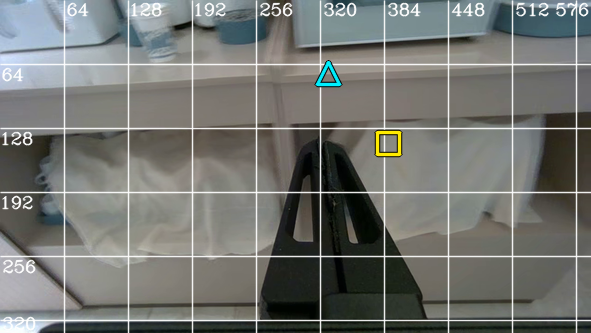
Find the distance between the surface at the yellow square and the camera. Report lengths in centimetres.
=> 74.7cm
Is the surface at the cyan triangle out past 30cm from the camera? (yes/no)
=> yes
